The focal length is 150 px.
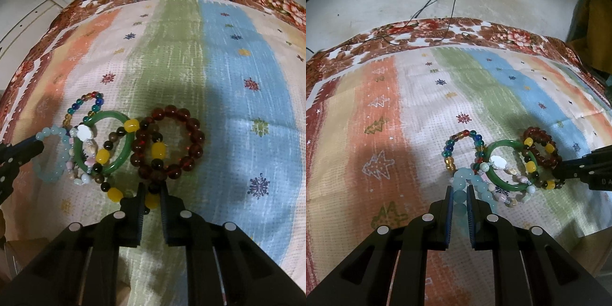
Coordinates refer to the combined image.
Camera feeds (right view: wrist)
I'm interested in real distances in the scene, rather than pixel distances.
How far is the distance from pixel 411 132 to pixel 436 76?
169 millimetres

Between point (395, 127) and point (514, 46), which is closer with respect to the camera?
point (395, 127)

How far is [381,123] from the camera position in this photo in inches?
7.58

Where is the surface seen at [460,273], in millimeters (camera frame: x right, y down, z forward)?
(1, 112, 100)

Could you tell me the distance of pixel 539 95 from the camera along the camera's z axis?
0.291 m

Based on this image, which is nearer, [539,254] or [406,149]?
[539,254]

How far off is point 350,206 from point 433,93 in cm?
22.2

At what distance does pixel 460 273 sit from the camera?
0.330 feet

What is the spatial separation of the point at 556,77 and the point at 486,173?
0.528 m

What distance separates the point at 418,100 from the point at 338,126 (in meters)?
0.155

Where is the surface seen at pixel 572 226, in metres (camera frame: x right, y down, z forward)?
(0.152, 0.098, 0.131)

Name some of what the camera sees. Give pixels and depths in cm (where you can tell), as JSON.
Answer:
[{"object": "striped cloth", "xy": [414, 122], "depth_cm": 19.9}, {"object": "pale blue bracelet", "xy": [460, 196]}]

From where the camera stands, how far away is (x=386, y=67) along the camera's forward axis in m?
0.302

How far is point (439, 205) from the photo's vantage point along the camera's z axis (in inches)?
3.65

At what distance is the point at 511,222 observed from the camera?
0.441 ft

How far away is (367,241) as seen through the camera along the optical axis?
0.171 feet

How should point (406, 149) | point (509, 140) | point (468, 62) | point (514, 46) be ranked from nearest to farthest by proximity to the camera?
point (406, 149)
point (509, 140)
point (468, 62)
point (514, 46)

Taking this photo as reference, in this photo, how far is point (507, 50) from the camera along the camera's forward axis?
49.6 centimetres
